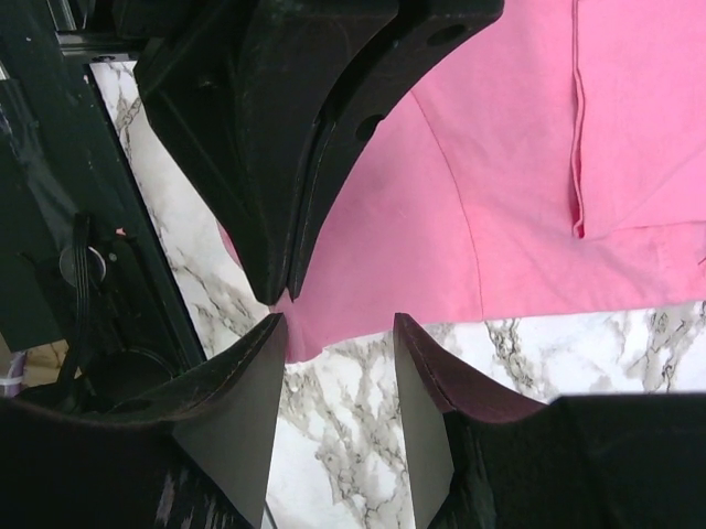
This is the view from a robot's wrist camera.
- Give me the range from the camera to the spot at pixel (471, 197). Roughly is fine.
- In camera coordinates, the spot at pixel (471, 197) has a depth of 267 mm.
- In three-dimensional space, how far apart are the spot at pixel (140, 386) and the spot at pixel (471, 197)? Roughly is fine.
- Taking depth into account, the spot at pixel (140, 386) and the spot at pixel (471, 197) are 231 mm apart.
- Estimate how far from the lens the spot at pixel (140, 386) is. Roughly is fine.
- Looking through the camera, the spot at pixel (140, 386) is about 258 mm away.
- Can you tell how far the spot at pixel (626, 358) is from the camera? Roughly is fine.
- The estimated depth of the spot at pixel (626, 358) from the camera is 295 mm.
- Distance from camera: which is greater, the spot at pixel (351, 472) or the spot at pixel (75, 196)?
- Of the spot at pixel (351, 472) and the spot at pixel (75, 196), the camera is farther from the spot at pixel (351, 472).
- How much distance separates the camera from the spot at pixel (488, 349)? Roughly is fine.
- The range from the camera to the spot at pixel (488, 349) is 295 mm.
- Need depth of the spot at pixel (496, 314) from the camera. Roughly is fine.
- The distance from the camera to the spot at pixel (496, 314) comes out to 287 mm.
